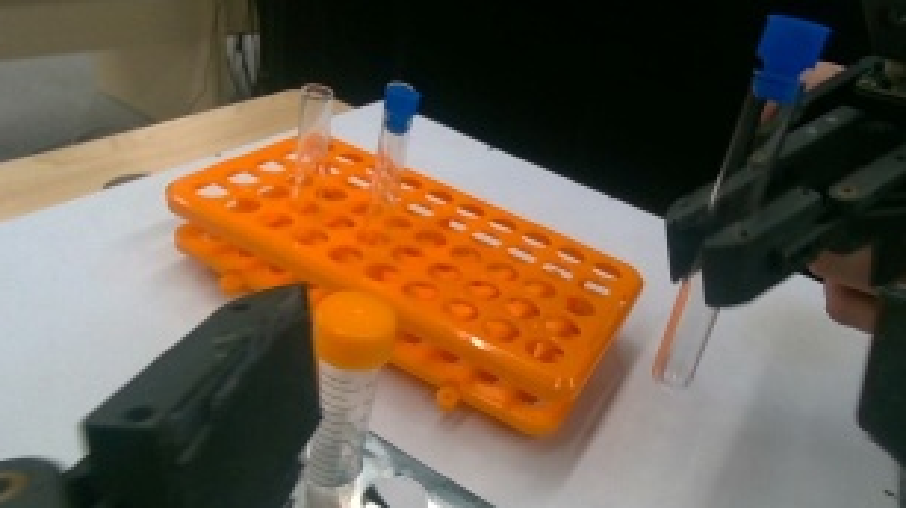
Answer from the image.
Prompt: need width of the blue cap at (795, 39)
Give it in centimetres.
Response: 1.4 centimetres

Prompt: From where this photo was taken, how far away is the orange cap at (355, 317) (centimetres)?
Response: 16.2 centimetres

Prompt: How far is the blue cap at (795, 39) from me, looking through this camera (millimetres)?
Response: 165 millimetres

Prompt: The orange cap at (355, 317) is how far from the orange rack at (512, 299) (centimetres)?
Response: 16.5 centimetres

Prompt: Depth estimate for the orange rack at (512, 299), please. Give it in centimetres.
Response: 32.3 centimetres

